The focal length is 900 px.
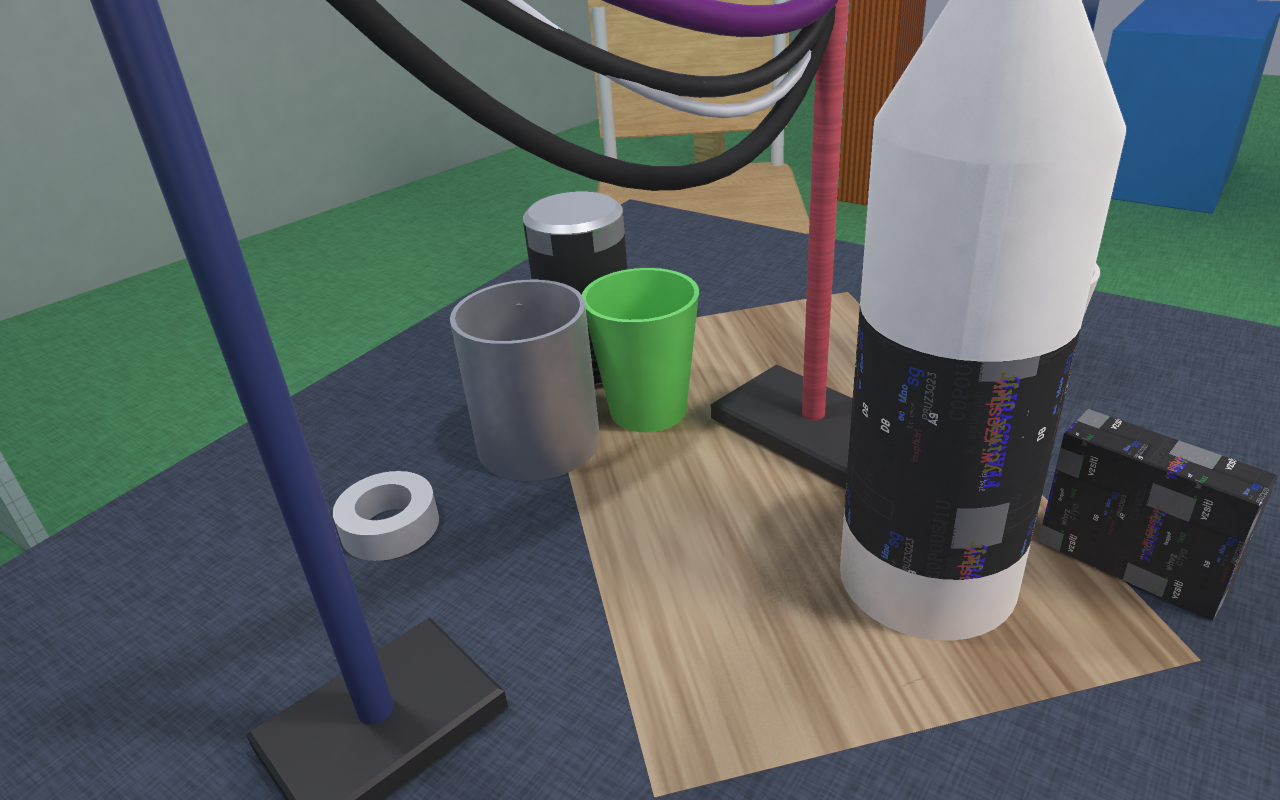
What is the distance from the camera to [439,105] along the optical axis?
136.76 inches

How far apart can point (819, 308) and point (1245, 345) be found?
335mm

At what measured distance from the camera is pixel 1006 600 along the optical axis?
42.6 centimetres

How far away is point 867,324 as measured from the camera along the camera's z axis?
37.5 cm

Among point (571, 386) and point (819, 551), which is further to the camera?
point (571, 386)

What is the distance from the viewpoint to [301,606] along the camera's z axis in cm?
47.6

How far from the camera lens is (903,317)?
1.153 ft

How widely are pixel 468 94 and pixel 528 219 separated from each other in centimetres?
27.3

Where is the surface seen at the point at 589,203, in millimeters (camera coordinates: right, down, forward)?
(-33, -130, 597)

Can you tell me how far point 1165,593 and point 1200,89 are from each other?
2.78 metres

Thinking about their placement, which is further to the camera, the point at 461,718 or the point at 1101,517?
the point at 1101,517

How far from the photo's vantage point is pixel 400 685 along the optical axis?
409 mm

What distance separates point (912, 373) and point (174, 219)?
26.6 centimetres

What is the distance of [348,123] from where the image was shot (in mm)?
3248

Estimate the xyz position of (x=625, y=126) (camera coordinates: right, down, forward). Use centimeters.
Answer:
(-3.3, -61.5, 203.2)

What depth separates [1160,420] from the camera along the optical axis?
1.840 feet

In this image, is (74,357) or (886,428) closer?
(886,428)
